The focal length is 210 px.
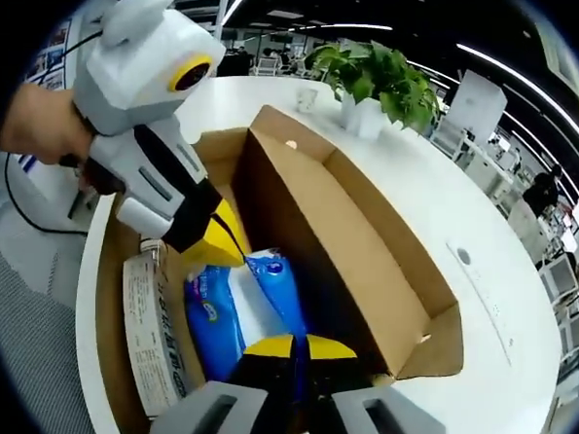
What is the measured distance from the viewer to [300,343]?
0.342 feet

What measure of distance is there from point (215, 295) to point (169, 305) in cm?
6.8

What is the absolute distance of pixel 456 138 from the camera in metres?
2.075

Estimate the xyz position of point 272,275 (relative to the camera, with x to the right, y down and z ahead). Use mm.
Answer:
(-12, 41, 140)

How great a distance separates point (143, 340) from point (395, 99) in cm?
60.1

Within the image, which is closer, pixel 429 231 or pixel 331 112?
pixel 429 231

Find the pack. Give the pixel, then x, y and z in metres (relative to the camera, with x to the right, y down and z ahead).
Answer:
[212, 323], at (-0.052, 0.070, 0.118)

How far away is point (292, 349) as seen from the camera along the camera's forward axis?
85 millimetres

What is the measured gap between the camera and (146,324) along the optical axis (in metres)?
0.095

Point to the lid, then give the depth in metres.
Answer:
(368,271), 0.150 metres

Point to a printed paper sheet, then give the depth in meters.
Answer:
[148, 329], 0.093 meters

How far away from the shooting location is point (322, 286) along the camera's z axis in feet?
0.432

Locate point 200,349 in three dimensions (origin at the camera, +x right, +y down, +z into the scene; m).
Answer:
(-0.064, 0.090, 0.112)

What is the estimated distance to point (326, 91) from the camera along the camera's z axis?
1.094 metres

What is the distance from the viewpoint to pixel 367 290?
12.6 centimetres

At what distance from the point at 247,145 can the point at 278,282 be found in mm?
186

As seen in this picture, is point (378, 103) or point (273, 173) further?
point (378, 103)

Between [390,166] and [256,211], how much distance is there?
376 mm

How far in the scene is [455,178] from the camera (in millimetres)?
558

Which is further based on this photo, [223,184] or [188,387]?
[223,184]
